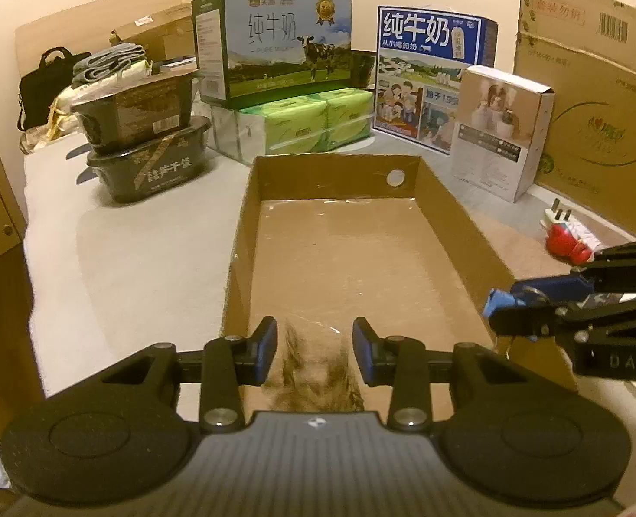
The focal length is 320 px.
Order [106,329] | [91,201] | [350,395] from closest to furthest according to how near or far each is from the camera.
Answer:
[350,395], [106,329], [91,201]

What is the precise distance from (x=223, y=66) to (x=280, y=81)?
107 mm

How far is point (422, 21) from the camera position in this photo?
44.7 centimetres

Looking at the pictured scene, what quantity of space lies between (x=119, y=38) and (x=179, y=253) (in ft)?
3.936

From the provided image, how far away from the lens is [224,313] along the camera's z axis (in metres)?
0.189

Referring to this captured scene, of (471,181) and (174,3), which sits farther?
(174,3)

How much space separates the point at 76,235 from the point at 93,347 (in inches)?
8.52

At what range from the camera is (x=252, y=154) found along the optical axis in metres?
0.480

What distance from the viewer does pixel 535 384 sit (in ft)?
0.207

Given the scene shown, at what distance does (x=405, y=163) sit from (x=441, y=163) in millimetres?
182

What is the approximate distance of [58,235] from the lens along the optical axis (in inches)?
14.25

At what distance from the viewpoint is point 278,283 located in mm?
300

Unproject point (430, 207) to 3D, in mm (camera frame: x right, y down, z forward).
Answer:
(135, -61, 369)

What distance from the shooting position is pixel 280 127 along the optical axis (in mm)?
446

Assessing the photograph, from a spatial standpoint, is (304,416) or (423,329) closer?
(304,416)

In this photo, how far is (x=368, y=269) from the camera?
1.044ft

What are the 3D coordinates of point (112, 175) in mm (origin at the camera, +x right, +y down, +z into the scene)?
(-293, -116, 383)

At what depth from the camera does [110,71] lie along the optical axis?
29.01 inches

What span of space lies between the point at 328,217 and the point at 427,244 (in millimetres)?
121

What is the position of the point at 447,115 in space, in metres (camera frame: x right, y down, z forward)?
(0.240, -0.262, 0.522)

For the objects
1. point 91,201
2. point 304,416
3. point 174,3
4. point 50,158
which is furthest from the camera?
point 174,3

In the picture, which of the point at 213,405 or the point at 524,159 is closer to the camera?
the point at 213,405

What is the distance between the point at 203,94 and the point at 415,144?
0.416 m
